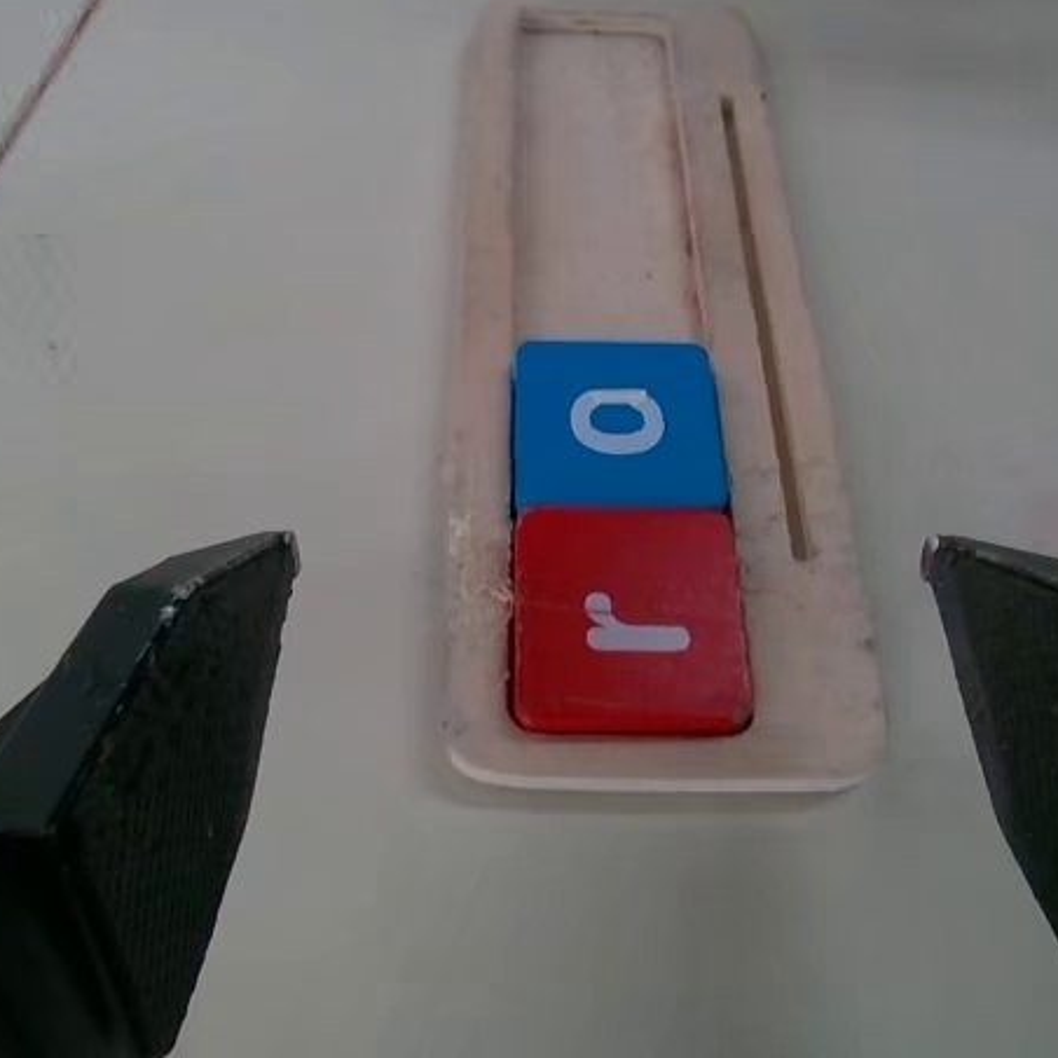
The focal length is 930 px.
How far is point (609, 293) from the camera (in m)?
0.16
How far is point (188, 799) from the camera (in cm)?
7.2
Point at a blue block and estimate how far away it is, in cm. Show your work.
Location: (616, 420)
Edge pixels: (513, 427), (719, 427)
Span in the image = 719 - 513 = 206 px
True span ≈ 3.1 cm
Distance = focal length * true span / span in the image = 930 * 3.1 / 206 = 14.0 cm
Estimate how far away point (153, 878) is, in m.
0.07
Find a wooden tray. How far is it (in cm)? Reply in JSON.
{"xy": [623, 209], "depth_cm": 16.9}
